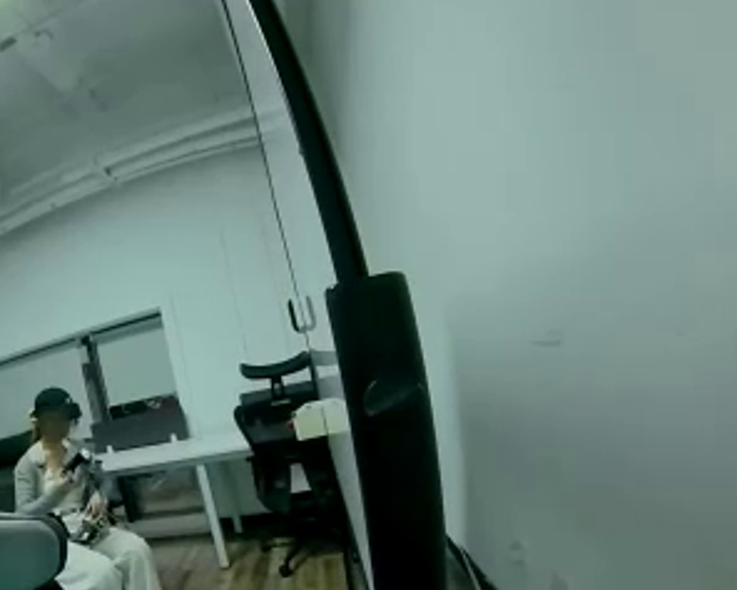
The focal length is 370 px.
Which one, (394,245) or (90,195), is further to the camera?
(90,195)

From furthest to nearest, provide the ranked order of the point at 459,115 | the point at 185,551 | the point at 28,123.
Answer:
the point at 28,123
the point at 185,551
the point at 459,115

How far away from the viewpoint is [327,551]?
1857 mm

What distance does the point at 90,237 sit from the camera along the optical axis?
2511 millimetres

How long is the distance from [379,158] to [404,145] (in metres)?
0.368

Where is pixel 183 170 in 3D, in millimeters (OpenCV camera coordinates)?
(-1344, -1040, 2748)

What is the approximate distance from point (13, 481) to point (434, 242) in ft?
7.561

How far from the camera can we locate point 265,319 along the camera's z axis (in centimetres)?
262.8

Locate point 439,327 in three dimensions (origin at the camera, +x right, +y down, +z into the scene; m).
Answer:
(0.320, 0.138, 1.798)

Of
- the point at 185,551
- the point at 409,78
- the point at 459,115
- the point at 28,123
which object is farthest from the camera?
the point at 28,123

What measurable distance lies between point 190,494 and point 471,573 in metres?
2.181

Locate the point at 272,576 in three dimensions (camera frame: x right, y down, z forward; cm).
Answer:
(-41.7, 149.1, 161.4)

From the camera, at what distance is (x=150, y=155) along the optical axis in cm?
244.0

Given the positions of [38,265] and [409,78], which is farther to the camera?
[38,265]

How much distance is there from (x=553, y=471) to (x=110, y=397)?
2885 mm

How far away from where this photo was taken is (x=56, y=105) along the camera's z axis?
7.535 ft

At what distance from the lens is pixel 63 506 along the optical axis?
1032mm

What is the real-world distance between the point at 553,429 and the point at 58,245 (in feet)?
11.142

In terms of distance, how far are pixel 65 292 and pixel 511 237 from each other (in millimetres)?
3003

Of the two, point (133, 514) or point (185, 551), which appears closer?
point (185, 551)

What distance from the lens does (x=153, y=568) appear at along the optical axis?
105.1 centimetres

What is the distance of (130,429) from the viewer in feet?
7.217

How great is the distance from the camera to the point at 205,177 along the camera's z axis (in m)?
2.768
